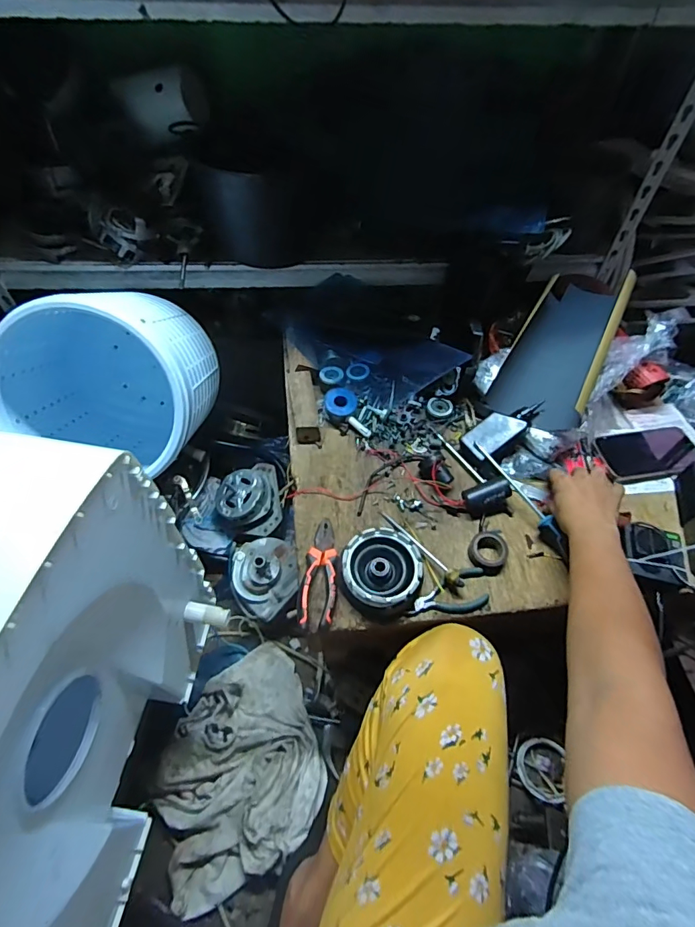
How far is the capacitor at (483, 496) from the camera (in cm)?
67.2
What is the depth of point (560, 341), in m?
0.68
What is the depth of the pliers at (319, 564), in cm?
61.4
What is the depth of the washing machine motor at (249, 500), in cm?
98.7
